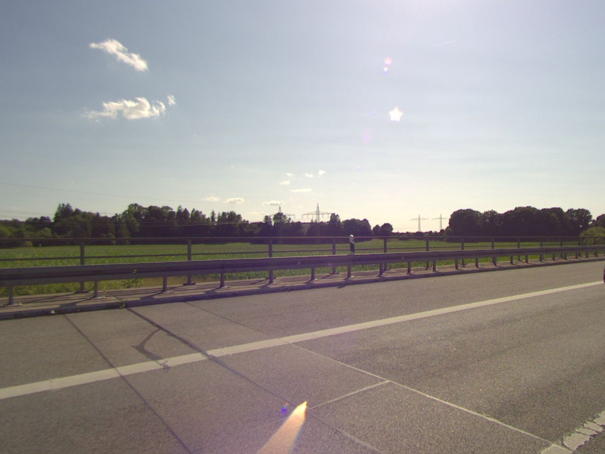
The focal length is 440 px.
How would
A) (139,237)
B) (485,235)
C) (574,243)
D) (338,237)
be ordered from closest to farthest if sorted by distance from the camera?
(139,237)
(338,237)
(485,235)
(574,243)

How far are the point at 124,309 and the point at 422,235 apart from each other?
1111cm

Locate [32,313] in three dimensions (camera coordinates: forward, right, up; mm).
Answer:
(7551, -4429, -1372)

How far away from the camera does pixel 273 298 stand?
30.4 feet

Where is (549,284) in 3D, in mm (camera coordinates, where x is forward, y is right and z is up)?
(11559, 6824, -1533)

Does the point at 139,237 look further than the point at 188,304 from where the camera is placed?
Yes

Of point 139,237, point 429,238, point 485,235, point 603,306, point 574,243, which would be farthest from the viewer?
point 574,243

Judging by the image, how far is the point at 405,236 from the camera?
1549 cm

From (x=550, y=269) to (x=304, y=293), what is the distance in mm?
11235

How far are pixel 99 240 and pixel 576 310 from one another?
9.76 m

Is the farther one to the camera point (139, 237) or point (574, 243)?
point (574, 243)

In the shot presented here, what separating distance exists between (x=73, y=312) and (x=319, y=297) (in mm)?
4557

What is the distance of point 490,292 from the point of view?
9965mm

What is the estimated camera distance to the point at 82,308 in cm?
796

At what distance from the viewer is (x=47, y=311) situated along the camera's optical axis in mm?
7658

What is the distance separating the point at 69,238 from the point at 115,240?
866 mm

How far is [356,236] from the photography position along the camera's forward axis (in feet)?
46.3

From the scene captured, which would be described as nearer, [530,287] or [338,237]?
[530,287]

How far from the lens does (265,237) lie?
478 inches

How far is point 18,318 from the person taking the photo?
7343 mm

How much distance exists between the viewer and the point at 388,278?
12371 millimetres

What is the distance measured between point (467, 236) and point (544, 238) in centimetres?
677

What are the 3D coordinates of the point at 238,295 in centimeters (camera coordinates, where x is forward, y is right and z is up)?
(962, -137, -143)
